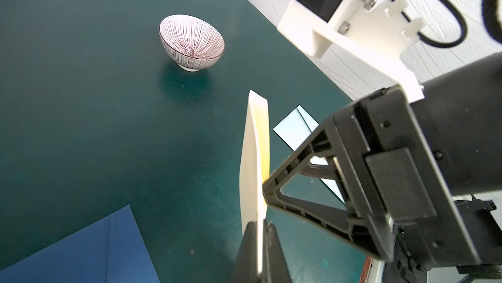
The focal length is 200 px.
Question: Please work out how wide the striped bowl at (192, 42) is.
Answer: 11.3 centimeters or so.

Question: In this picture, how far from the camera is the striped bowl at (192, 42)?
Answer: About 38.9 centimeters from the camera.

